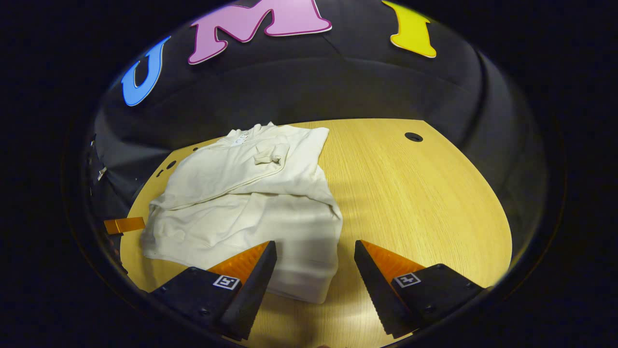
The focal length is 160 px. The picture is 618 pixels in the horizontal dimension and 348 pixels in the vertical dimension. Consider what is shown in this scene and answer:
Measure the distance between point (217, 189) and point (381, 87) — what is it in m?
0.522

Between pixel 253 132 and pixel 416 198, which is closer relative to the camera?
pixel 416 198

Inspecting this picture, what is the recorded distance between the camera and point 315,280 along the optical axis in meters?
0.140

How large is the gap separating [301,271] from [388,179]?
226 mm

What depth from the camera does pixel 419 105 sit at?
0.375 m

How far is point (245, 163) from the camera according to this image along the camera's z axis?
1.117 ft

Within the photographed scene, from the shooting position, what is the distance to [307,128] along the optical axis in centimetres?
45.5

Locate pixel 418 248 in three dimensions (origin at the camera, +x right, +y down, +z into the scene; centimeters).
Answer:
(15.2, 11.2, 15.7)

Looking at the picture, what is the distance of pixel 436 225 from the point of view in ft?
0.570

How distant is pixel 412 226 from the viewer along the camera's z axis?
18.6 centimetres

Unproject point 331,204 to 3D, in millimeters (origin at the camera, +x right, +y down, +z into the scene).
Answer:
(31, 44, 222)

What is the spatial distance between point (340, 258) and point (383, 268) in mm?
100

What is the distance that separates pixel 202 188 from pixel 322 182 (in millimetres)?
278

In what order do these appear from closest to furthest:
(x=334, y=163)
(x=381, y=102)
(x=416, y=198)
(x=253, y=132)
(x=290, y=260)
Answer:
(x=290, y=260) < (x=416, y=198) < (x=334, y=163) < (x=381, y=102) < (x=253, y=132)

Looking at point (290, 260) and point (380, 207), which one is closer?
point (290, 260)

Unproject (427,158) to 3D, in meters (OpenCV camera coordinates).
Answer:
(0.276, -0.053, 0.289)

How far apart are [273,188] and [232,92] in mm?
356

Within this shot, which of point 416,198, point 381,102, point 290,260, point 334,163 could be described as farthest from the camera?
point 381,102

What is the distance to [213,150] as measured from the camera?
0.411 meters

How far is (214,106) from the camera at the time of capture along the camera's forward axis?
37.7 centimetres

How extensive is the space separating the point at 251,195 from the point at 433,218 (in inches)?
12.67

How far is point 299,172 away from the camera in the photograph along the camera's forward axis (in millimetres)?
278

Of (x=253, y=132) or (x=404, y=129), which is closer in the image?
(x=404, y=129)
